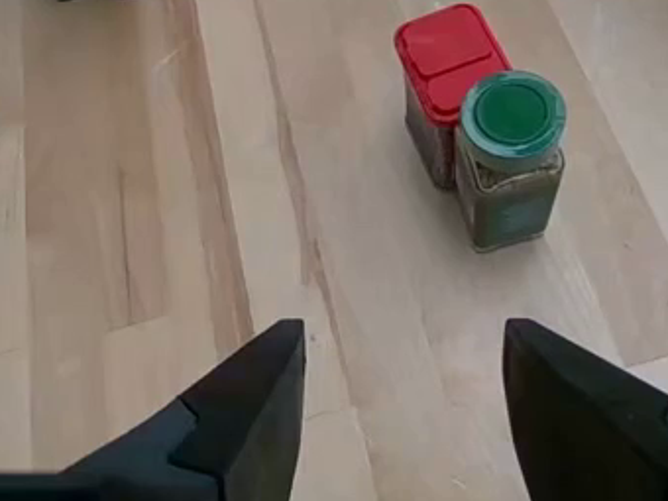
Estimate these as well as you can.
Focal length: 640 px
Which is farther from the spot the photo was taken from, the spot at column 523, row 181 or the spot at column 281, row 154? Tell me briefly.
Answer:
The spot at column 281, row 154, I'd say.
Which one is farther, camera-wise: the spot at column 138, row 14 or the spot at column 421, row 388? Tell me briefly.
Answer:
The spot at column 138, row 14 is further.
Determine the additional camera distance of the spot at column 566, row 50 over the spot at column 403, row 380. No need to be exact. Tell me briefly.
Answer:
0.06 m more distance.
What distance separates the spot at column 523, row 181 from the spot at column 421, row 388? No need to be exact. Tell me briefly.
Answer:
approx 0.12 m
